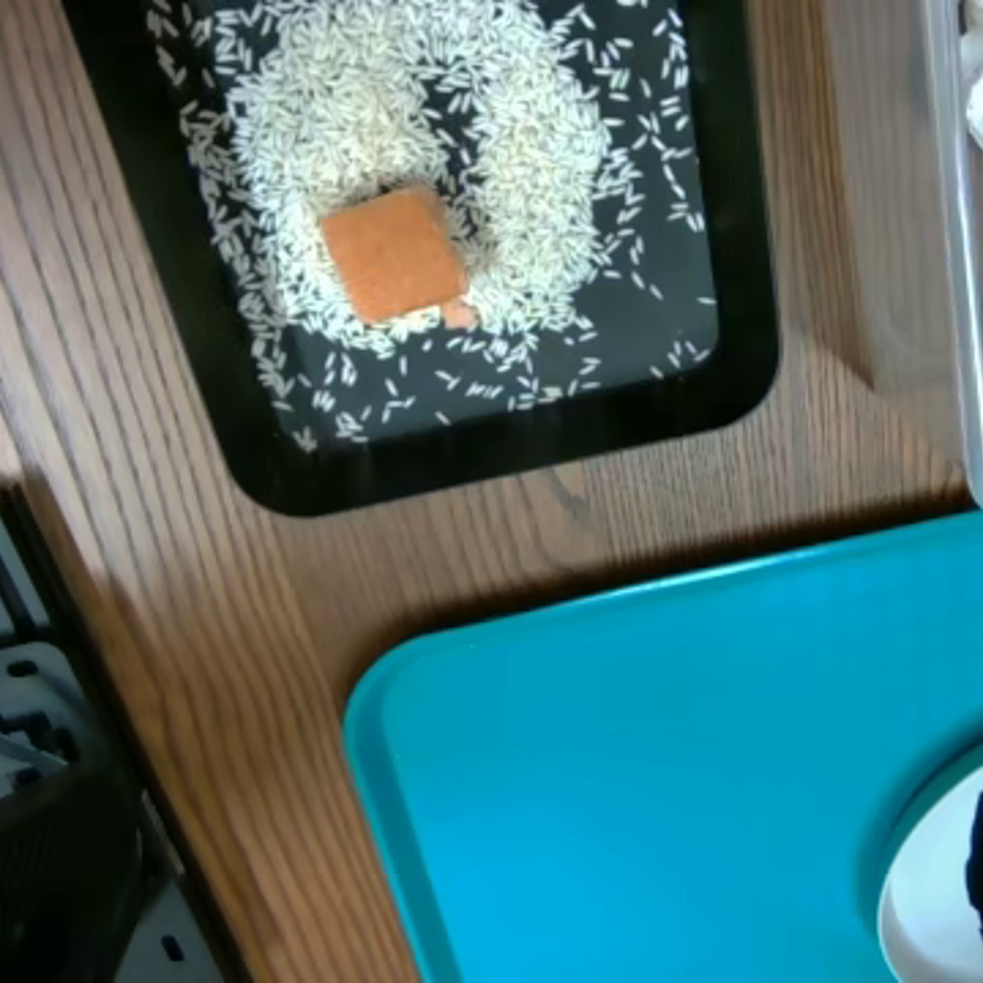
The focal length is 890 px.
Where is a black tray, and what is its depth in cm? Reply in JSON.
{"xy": [626, 413], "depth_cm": 32.8}
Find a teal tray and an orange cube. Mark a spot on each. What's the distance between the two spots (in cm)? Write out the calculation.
Teal tray: at (645, 752), depth: about 39.3 cm
Orange cube: at (391, 247), depth: about 28.1 cm
Gap across the image: about 21.3 cm
Depth gap = 39.3 - 28.1 = 11.2 cm
Total distance = sqrt(gap across the image^2 + depth gap^2) = sqrt(21.3^2 + 11.2^2) = 24.1 cm
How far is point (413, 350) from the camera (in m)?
0.32
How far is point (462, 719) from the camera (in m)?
0.38
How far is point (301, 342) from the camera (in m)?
0.31
